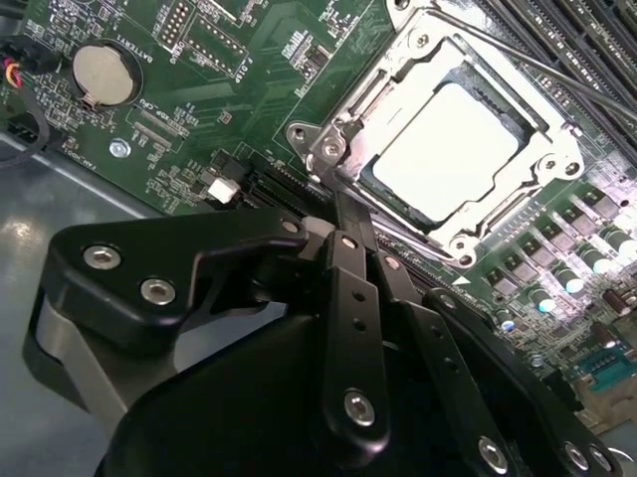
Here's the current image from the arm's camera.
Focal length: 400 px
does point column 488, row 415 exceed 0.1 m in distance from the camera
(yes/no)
no
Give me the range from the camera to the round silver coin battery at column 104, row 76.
approx. 0.136 m
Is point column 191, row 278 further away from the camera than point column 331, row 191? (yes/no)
no
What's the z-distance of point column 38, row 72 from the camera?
approx. 0.130 m
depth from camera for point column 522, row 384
approx. 0.092 m
